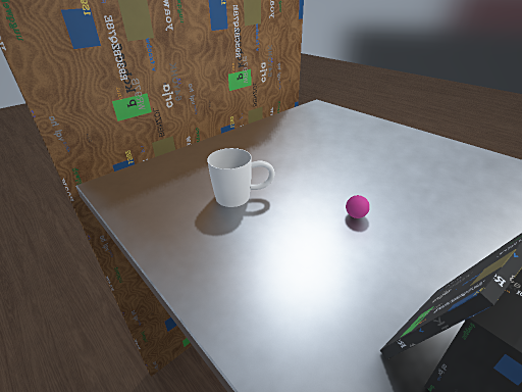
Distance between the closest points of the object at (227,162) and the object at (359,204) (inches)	5.1
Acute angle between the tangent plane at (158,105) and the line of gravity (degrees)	0
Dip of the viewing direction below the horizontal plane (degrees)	35
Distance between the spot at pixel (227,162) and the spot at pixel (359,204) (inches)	9.4
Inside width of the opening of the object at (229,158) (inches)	2.8
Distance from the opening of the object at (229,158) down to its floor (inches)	2.9
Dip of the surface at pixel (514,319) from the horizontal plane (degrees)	0
